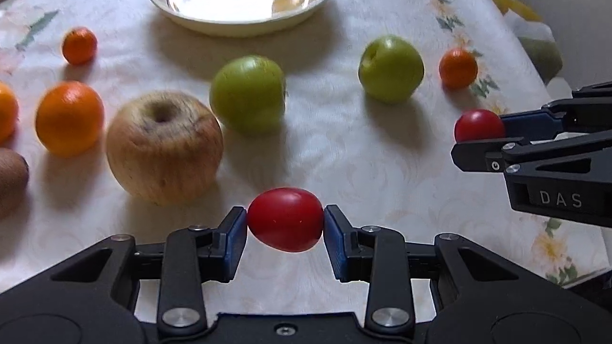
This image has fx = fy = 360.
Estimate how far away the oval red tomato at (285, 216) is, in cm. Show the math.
Real size ≈ 2.6 cm
Opposite edges: (285, 187), (285, 252)
Apparent size = 252 − 187 = 65 px
Depth = focal length × real size / apparent size = 360 × 2.6 / 65 = 14.4 cm
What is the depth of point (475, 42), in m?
0.34
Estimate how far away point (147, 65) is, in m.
0.29
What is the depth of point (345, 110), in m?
0.28
